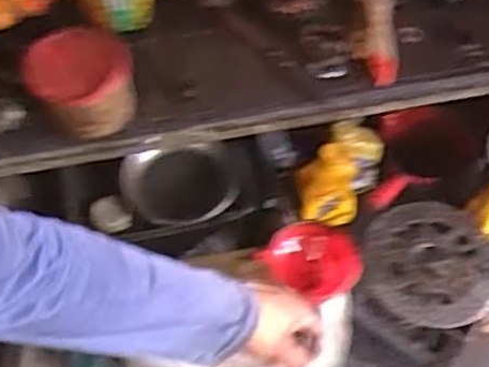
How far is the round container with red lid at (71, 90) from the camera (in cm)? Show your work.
Edges: (23, 83), (135, 83)
True size ≈ 13.6 cm
Size in the image = 135 - 23 = 112 px
Focal length ≈ 740 px
Distance from the camera = focal length × true size / size in the image = 740 × 13.6 / 112 = 89.9 cm
